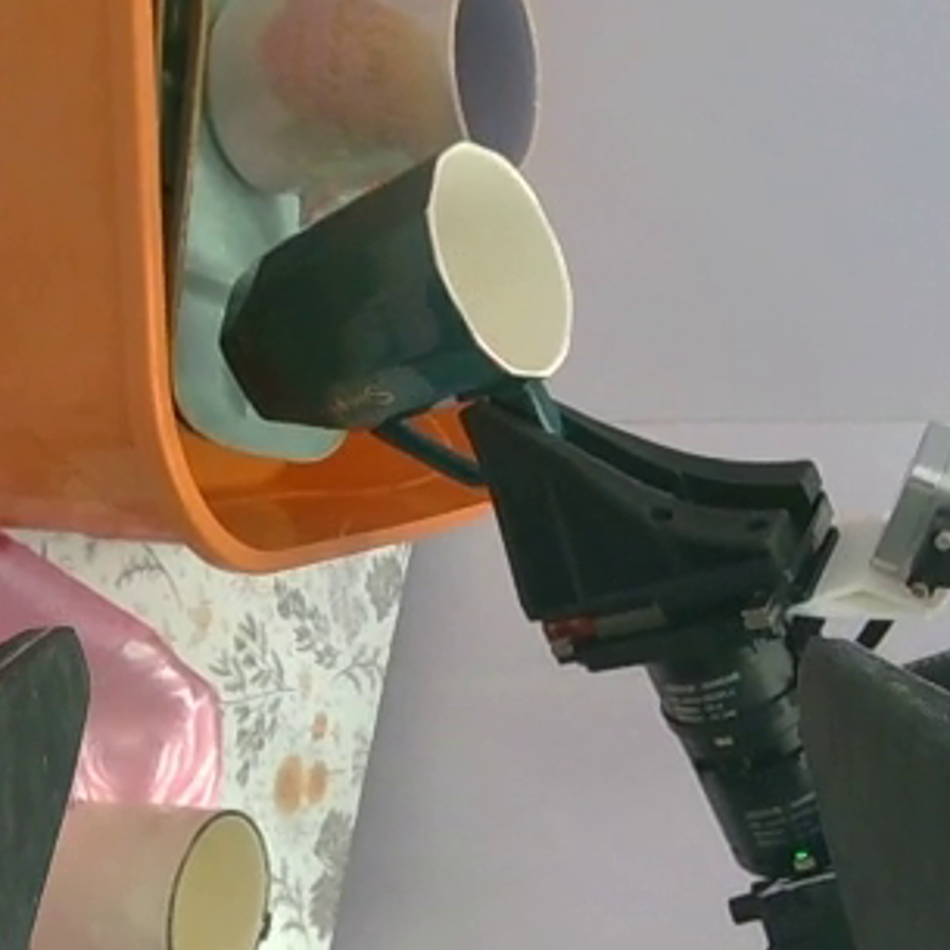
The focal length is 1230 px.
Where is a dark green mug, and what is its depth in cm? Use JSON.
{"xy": [422, 297], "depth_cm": 39.3}
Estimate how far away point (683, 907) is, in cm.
84.6
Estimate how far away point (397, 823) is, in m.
0.939
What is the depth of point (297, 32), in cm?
47.2
